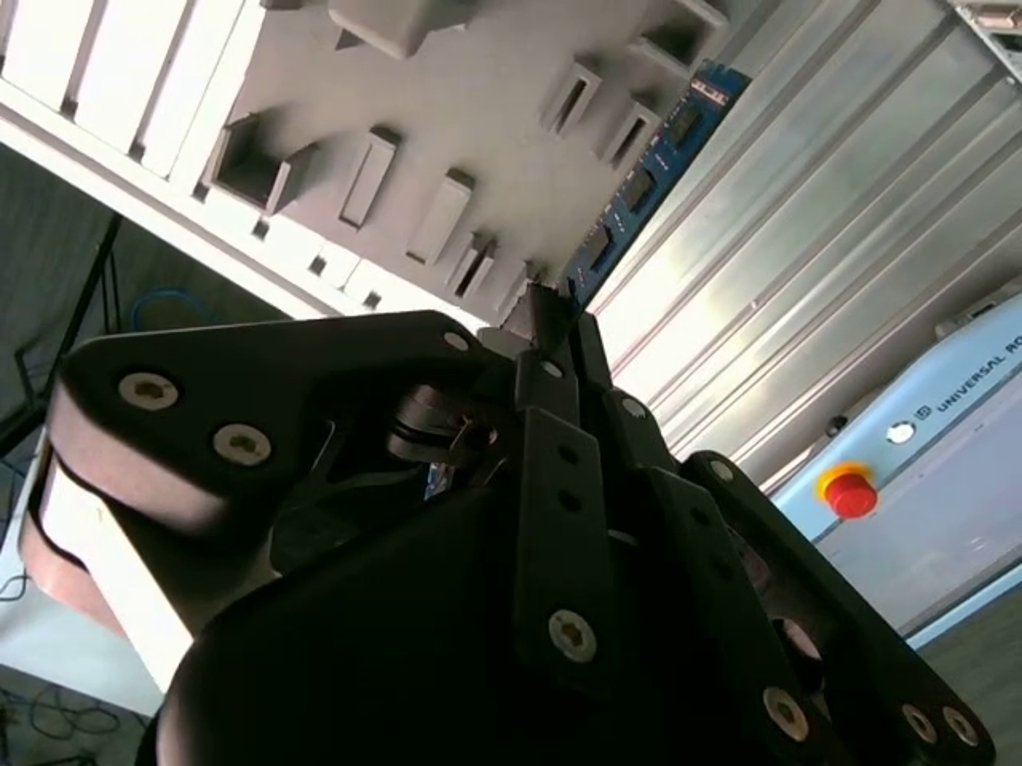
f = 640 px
Can you estimate how wide the red button actually is?
Answer:
2.8 centimeters
How far is the red button from where the picture was taken?
Answer:
39.7 centimeters
